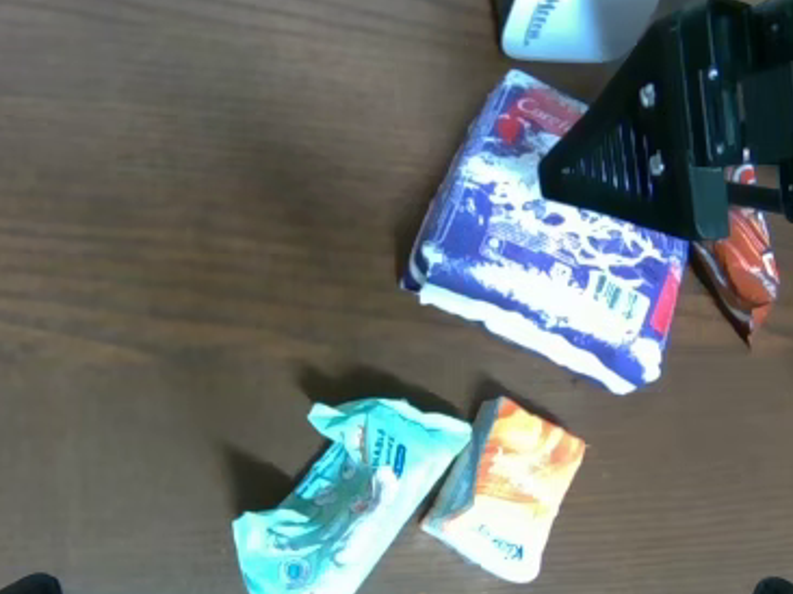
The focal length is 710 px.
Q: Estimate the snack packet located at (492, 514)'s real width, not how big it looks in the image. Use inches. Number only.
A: 2.0
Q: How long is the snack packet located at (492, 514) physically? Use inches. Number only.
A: 2.9
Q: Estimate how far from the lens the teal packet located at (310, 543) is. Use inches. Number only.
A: 11.6
